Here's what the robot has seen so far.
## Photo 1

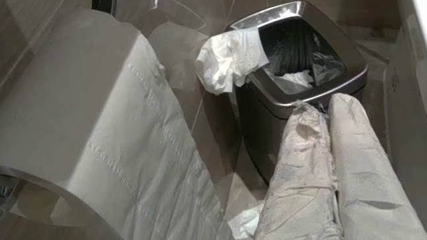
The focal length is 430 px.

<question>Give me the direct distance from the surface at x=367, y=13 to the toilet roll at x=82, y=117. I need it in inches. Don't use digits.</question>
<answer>Forty-one inches.</answer>
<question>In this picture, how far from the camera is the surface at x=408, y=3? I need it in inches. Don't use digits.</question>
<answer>Twenty-two inches.</answer>
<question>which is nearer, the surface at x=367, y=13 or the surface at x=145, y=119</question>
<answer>The surface at x=145, y=119.</answer>
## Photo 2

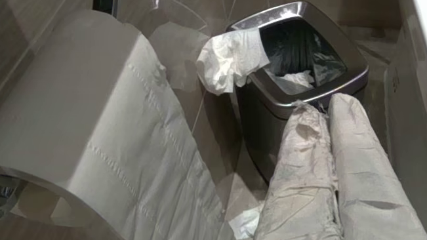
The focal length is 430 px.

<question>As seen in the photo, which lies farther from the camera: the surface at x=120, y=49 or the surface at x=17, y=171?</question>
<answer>The surface at x=120, y=49.</answer>
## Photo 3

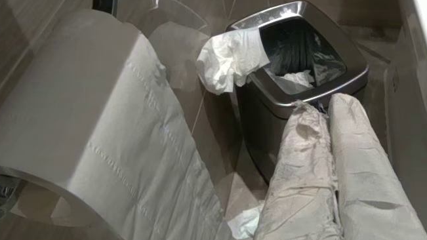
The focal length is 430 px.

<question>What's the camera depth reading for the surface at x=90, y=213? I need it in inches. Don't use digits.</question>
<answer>Eight inches.</answer>
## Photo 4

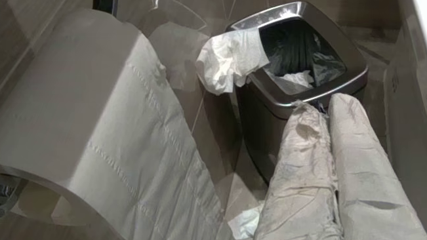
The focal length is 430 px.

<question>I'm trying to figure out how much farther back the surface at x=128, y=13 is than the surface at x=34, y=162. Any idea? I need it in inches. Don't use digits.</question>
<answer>Nine inches.</answer>
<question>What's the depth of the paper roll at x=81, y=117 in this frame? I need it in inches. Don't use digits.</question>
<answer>Eight inches.</answer>
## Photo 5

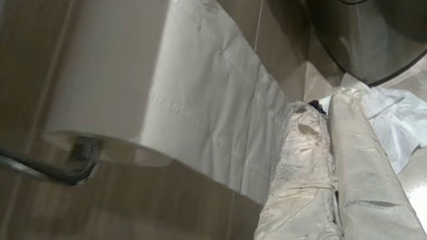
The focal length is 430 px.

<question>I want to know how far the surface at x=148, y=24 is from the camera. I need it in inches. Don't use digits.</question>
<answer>Nine inches.</answer>
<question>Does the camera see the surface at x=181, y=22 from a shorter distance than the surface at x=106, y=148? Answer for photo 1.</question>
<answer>No.</answer>
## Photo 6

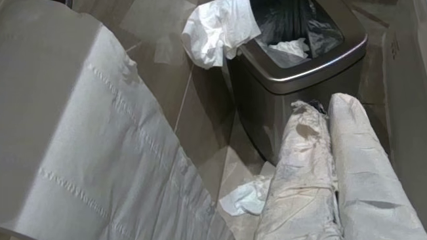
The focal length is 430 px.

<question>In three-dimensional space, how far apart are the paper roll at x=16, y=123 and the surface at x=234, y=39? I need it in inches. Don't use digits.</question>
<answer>Eighteen inches.</answer>
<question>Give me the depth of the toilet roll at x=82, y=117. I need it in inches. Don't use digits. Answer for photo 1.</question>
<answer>Eight inches.</answer>
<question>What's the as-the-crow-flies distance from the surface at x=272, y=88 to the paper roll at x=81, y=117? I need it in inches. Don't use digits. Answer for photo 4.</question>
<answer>Eighteen inches.</answer>
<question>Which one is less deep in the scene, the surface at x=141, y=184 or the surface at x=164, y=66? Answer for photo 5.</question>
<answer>The surface at x=164, y=66.</answer>
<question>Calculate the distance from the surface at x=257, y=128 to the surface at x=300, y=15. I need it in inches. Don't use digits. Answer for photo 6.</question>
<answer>Eight inches.</answer>
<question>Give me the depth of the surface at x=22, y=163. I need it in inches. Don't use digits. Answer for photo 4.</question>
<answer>Eight inches.</answer>
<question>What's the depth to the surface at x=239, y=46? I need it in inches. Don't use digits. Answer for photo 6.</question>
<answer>Twenty-four inches.</answer>
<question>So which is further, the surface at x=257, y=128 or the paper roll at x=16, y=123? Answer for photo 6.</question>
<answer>The surface at x=257, y=128.</answer>
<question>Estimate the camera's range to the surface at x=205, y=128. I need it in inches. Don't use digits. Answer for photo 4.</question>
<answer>Twenty-eight inches.</answer>
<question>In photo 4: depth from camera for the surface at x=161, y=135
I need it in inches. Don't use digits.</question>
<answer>Eleven inches.</answer>
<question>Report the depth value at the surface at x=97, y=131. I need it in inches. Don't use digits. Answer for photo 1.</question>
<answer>Nine inches.</answer>
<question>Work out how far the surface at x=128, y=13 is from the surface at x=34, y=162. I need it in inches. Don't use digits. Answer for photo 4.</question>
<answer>Ten inches.</answer>
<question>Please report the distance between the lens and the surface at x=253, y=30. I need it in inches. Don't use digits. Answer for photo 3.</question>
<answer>Twenty-six inches.</answer>
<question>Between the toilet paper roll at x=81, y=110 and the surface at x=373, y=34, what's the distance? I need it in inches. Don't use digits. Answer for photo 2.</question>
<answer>Forty-one inches.</answer>
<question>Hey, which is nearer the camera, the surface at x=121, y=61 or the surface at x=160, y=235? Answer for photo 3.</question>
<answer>The surface at x=121, y=61.</answer>
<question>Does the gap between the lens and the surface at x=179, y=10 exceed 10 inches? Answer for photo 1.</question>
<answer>Yes.</answer>
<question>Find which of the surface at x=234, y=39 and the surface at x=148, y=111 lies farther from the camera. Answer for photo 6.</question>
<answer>The surface at x=234, y=39.</answer>
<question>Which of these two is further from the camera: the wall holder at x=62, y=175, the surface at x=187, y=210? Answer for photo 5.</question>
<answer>The surface at x=187, y=210.</answer>
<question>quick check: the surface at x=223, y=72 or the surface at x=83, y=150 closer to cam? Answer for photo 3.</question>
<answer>The surface at x=83, y=150.</answer>
